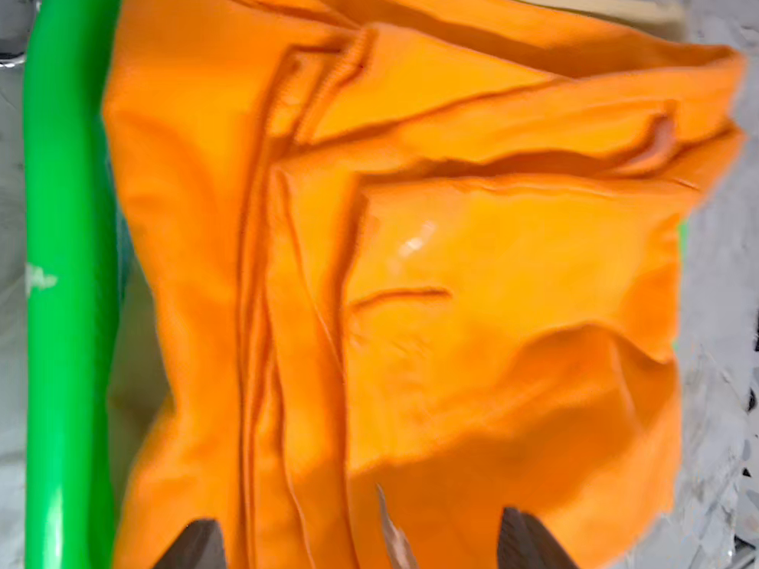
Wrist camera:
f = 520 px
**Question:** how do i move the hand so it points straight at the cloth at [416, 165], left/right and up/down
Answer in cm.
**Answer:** 1.8 cm right and 2.7 cm up to line up with the cloth at [416, 165].

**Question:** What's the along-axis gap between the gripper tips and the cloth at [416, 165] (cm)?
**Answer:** Roughly 11.1 cm ahead of the tips.

